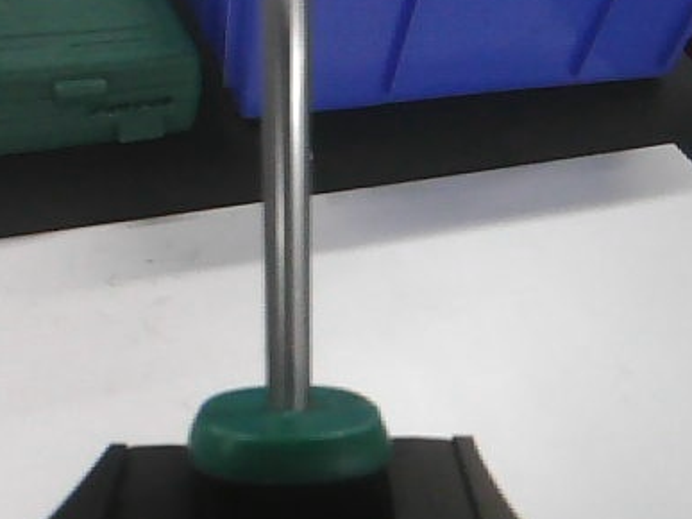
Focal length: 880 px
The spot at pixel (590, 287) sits twenty-eight inches from the camera.
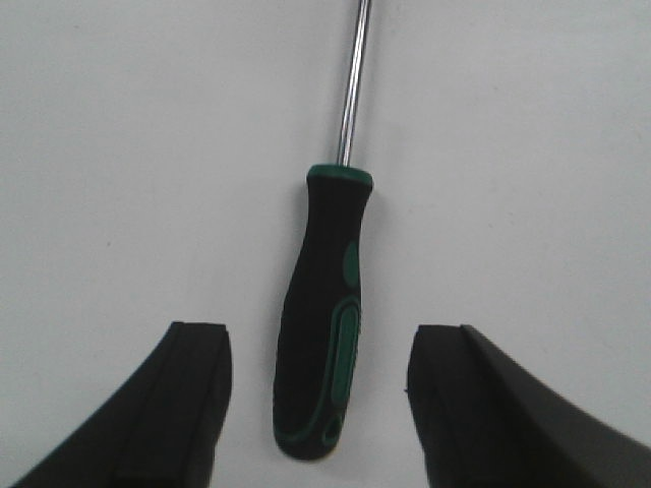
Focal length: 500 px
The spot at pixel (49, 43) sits nine inches from the camera.
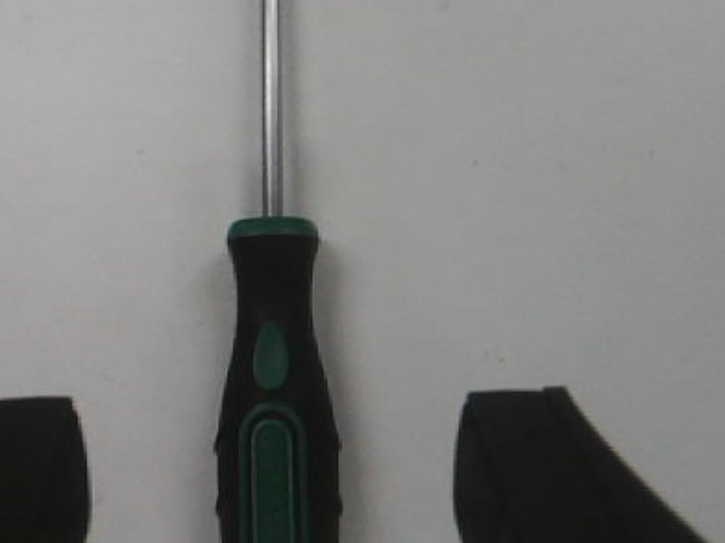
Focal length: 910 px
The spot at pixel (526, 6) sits ten inches from the camera.
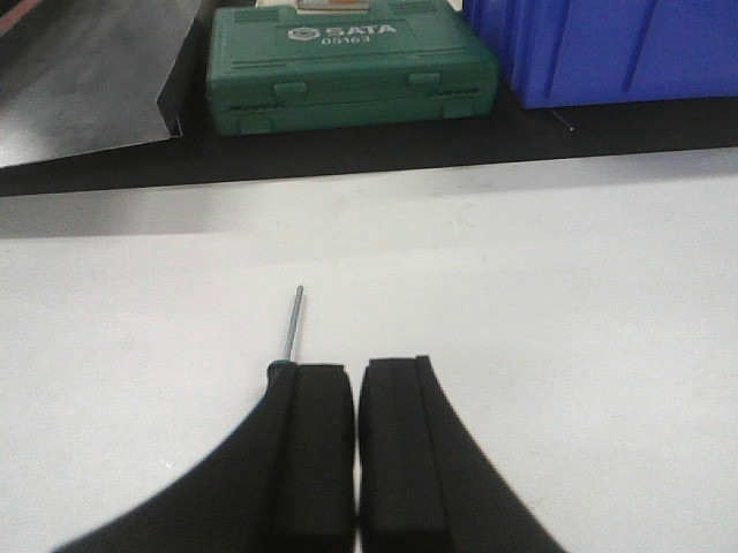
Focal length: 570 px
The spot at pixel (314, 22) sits thirty inches from the camera.
